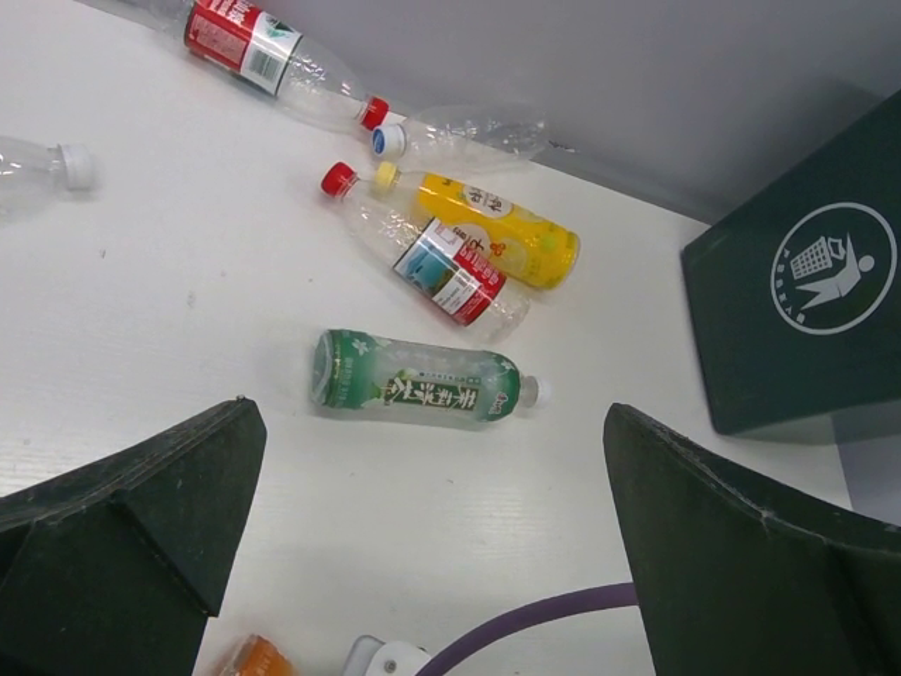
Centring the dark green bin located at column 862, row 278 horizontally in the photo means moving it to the left.
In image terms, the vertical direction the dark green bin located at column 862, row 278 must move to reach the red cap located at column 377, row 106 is up.
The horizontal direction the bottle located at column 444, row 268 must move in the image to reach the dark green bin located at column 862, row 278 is right.
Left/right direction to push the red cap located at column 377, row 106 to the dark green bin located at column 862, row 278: right.
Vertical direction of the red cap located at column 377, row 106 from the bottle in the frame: up
